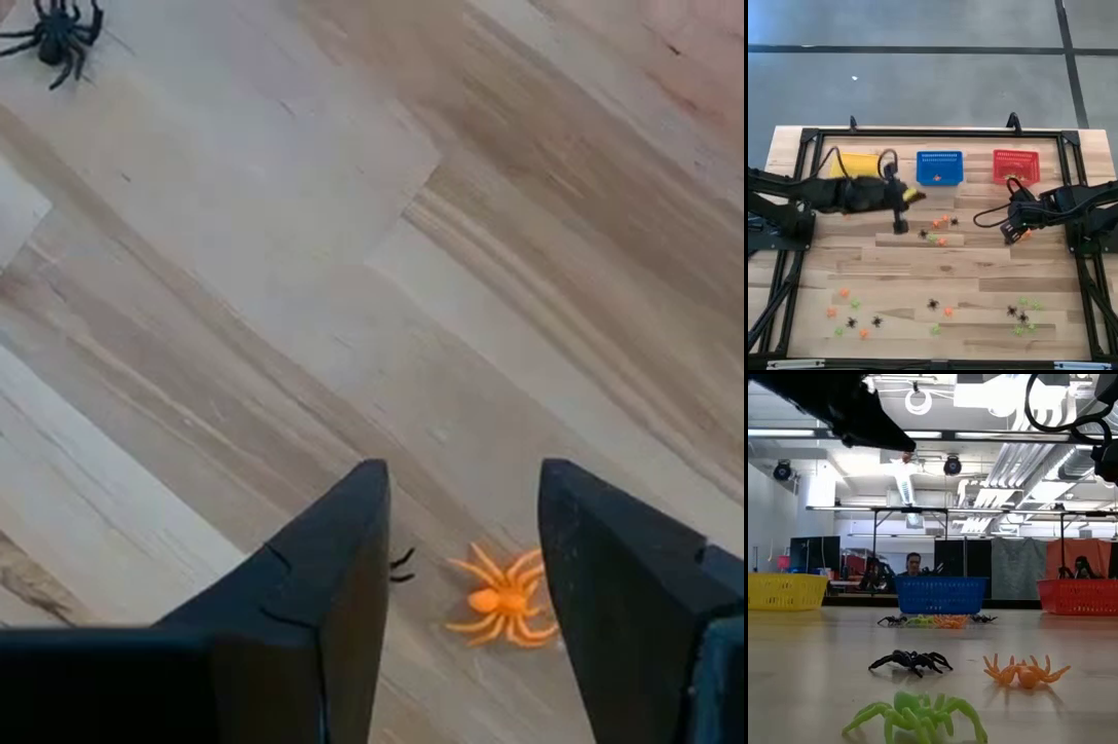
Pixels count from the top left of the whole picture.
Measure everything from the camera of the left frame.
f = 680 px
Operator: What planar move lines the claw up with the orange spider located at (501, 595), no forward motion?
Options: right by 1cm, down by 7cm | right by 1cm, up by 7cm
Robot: right by 1cm, down by 7cm
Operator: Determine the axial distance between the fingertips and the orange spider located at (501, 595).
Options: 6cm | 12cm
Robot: 6cm
